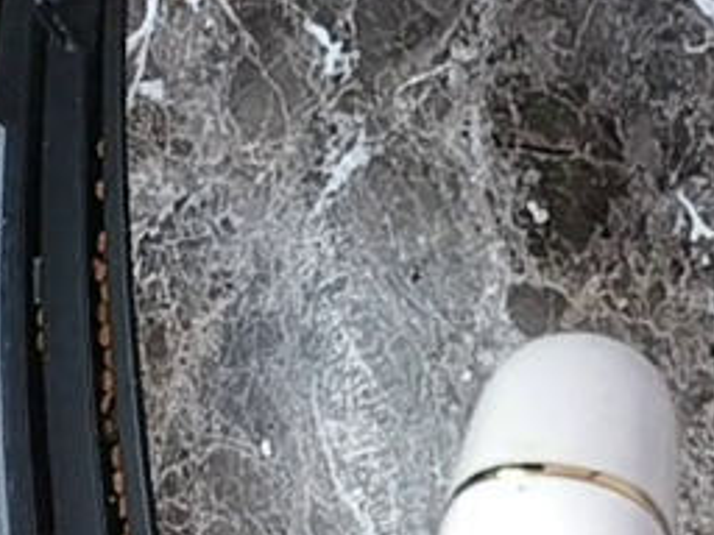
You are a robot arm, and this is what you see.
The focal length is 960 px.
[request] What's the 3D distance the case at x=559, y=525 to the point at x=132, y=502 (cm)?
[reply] approximately 23.8 cm
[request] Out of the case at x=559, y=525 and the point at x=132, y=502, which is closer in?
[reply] the case at x=559, y=525
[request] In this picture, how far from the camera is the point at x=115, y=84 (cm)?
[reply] approximately 35.8 cm
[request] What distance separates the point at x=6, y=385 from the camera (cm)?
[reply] approximately 32.6 cm
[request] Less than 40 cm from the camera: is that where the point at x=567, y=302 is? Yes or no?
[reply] yes
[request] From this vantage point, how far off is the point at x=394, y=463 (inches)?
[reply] approximately 10.3 in
